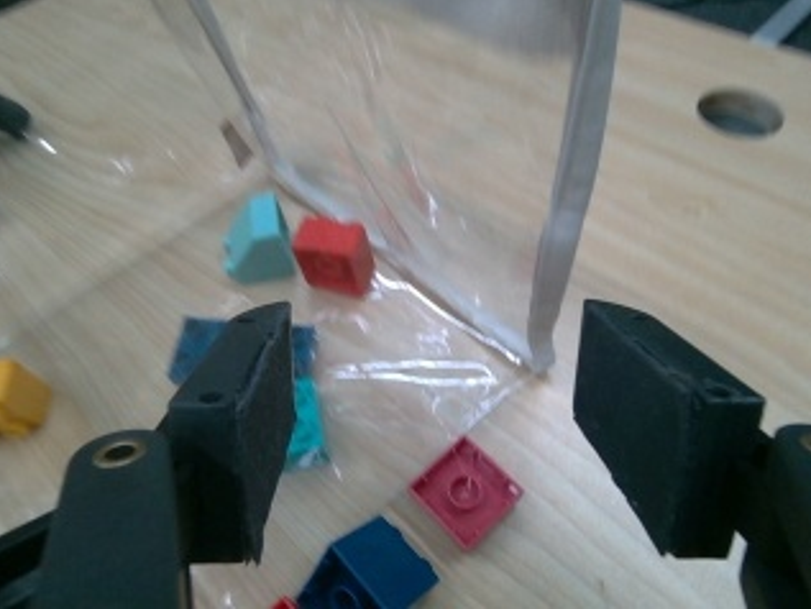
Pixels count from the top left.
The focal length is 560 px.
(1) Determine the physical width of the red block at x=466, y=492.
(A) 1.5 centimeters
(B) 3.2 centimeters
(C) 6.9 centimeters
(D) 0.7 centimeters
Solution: B
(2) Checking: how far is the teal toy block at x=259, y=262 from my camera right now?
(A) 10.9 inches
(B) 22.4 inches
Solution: A
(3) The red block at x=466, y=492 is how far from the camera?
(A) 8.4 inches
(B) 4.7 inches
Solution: A
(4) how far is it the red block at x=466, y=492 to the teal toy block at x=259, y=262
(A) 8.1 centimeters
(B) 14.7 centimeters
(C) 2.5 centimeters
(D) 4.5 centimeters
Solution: B
